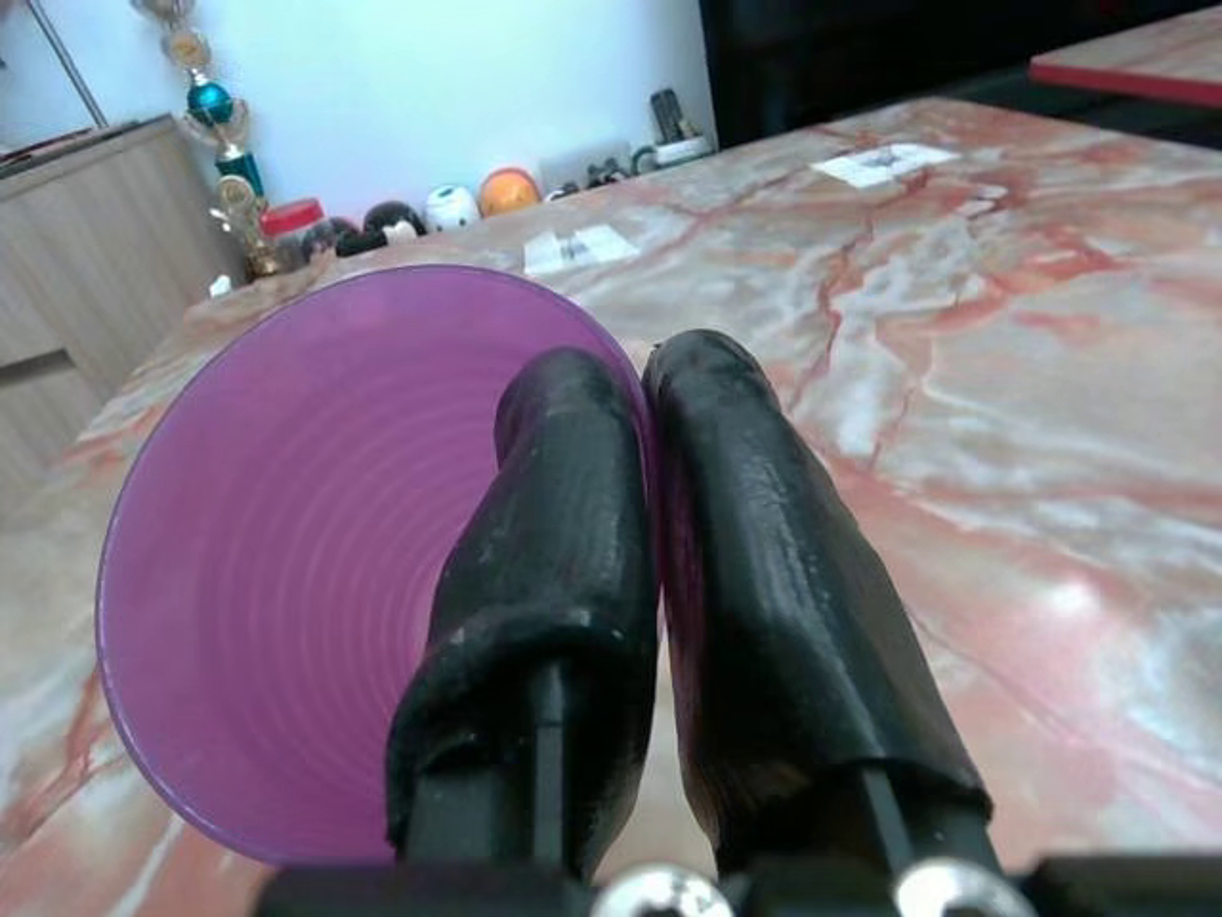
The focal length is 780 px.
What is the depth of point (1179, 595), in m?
0.248
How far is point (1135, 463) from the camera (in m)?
0.304
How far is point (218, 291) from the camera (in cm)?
109.2
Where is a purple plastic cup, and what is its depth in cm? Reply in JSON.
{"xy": [298, 497], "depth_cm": 12.1}
